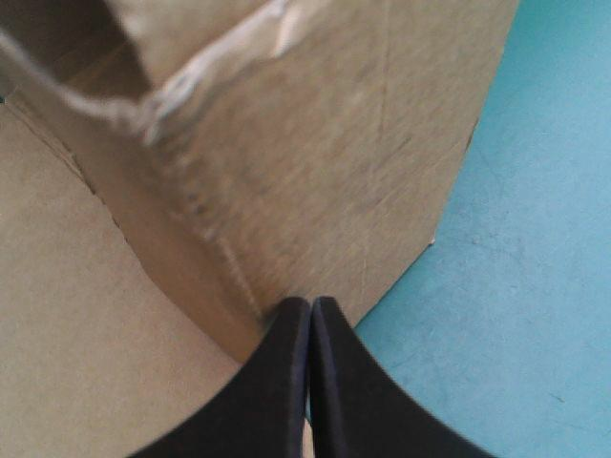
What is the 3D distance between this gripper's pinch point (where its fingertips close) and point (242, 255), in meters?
0.037

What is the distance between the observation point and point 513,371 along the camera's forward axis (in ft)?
0.677

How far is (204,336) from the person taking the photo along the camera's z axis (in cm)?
23.1

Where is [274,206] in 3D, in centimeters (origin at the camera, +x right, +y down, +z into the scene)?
(-0.6, 0.0, 9.4)

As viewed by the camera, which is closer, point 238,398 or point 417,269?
point 238,398

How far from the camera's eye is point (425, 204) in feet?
0.579

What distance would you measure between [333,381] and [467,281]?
6.34 inches

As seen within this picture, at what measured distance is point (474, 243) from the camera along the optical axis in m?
0.232

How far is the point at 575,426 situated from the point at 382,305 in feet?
0.297

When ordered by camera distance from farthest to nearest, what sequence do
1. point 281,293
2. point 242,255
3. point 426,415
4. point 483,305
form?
point 483,305, point 281,293, point 242,255, point 426,415

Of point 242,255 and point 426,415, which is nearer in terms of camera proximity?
point 426,415

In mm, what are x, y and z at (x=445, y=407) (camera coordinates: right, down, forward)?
(60, 86, 204)

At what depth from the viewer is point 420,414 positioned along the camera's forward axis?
0.234 feet

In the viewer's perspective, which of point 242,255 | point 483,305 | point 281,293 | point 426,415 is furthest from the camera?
point 483,305

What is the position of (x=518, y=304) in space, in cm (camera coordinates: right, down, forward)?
(9.8, 4.5, 21.7)

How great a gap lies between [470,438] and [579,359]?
58 mm

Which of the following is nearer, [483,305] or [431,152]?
[431,152]

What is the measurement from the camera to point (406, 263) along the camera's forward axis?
210 millimetres

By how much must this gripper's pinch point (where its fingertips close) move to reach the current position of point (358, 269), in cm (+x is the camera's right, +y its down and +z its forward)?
(1.7, -1.1, 3.5)

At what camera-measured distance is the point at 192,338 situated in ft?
0.762

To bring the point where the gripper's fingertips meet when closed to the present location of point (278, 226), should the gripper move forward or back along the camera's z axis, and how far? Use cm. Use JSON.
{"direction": "back", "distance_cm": 2.3}

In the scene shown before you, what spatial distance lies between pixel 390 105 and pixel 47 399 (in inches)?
8.77

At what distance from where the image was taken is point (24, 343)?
0.801 feet

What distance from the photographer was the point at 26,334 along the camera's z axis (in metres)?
0.246

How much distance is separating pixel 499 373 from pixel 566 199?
92 millimetres

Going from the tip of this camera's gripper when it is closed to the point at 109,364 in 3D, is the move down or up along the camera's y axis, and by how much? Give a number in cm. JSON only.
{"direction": "down", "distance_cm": 4.5}
